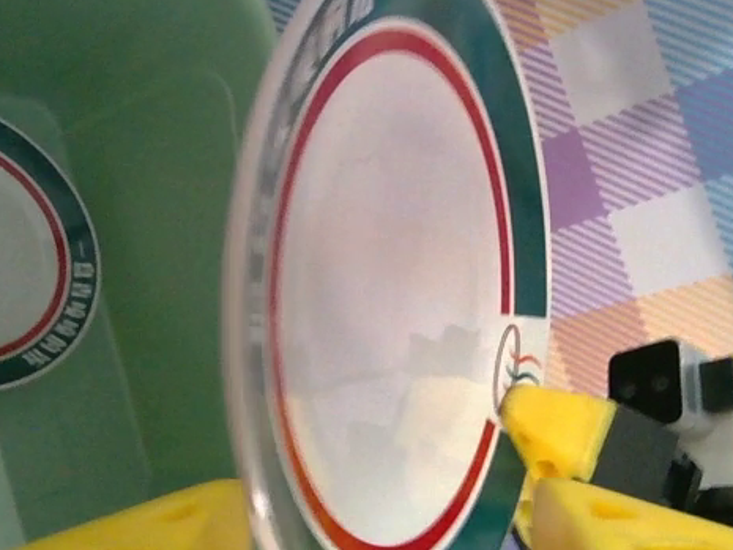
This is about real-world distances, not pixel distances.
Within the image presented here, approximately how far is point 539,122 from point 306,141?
0.530 meters

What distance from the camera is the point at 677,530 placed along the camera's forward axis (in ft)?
0.233

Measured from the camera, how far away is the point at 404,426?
0.179 m

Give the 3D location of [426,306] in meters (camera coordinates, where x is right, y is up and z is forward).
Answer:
(0.019, -0.010, 0.195)

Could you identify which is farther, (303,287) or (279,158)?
(303,287)

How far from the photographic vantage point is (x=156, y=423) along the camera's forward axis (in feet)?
1.492

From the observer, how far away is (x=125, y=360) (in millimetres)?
463

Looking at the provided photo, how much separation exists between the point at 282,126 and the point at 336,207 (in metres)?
0.039

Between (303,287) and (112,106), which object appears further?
(112,106)

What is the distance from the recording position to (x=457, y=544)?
184mm

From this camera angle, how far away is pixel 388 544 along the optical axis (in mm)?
158

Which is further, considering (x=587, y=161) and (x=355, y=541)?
(x=587, y=161)

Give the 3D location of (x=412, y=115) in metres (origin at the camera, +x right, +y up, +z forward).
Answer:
(0.012, 0.043, 0.168)

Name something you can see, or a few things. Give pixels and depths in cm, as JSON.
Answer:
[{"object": "bin", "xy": [78, 73], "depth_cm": 43.8}, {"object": "plate", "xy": [394, 276], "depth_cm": 17.6}]

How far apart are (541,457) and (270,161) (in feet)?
0.517

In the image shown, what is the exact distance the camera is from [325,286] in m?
0.140

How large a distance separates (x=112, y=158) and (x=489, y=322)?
1.130 feet

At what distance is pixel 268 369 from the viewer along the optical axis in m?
0.106
